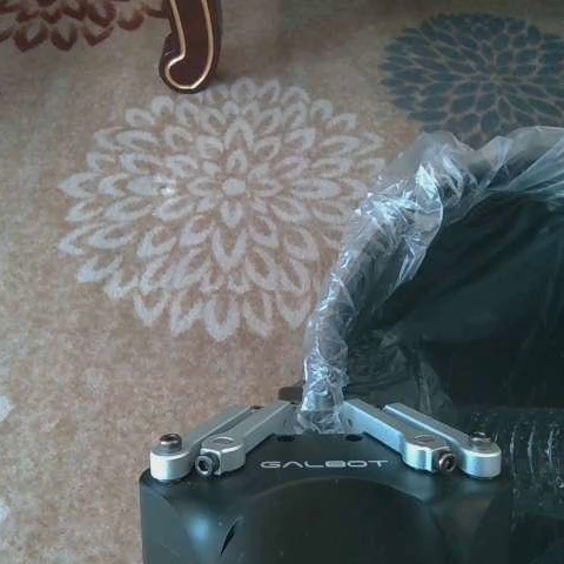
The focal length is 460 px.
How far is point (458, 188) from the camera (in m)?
0.17
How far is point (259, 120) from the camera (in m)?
0.68
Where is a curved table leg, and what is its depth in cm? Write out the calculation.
Position in the image: (192, 47)
Edges: (165, 42), (220, 49)
Apparent size = √((220 - 165)² + (49 - 42)²) = 55 px
True size ≈ 8.1 cm
Distance from the camera = focal length · true size / apparent size = 460 · 8.1 / 55 = 67.7 cm
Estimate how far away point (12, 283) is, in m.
0.54
